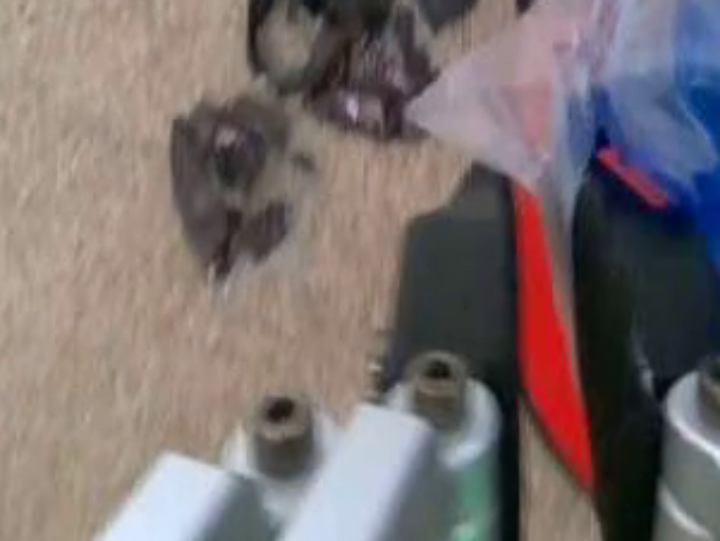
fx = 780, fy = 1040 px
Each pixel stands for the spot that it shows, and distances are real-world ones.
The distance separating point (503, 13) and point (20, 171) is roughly 23 cm.
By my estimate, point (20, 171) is 35 cm from the camera.
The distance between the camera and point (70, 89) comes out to 36 cm.
